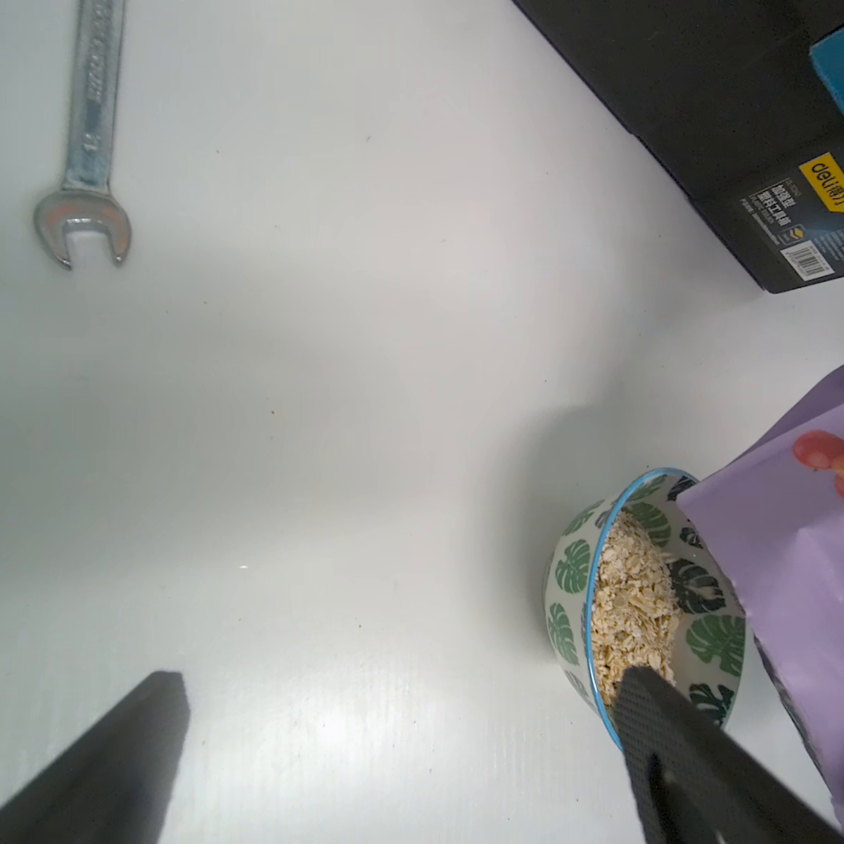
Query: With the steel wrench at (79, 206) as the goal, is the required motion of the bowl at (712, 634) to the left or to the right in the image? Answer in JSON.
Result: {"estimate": "left"}
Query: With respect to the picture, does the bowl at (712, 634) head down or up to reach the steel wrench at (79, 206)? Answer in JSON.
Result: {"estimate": "up"}
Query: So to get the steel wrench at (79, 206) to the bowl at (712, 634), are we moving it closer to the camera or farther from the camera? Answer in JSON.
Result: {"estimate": "farther"}
